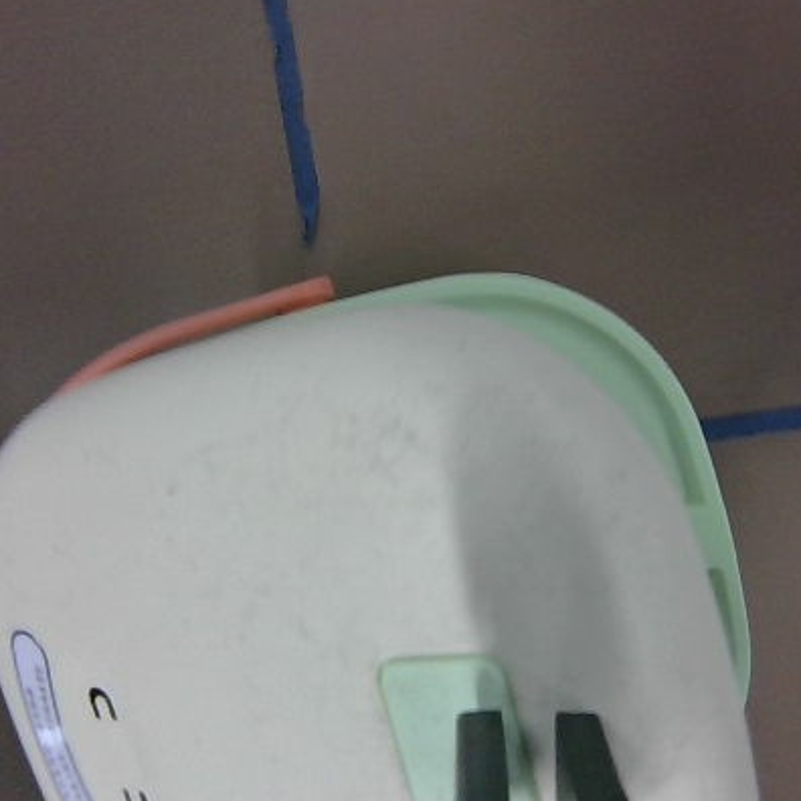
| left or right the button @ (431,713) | left |
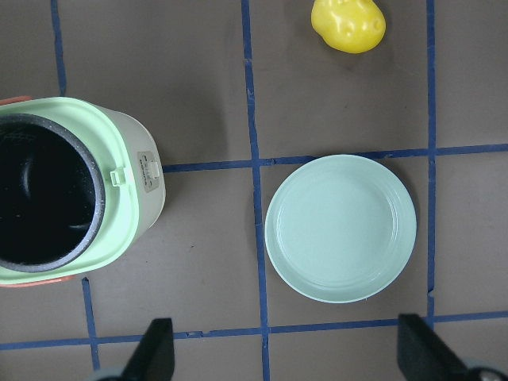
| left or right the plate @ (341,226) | right |
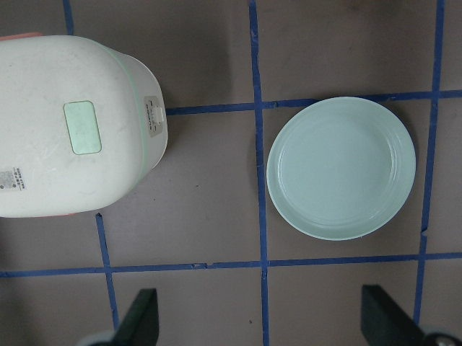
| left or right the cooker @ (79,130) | left |
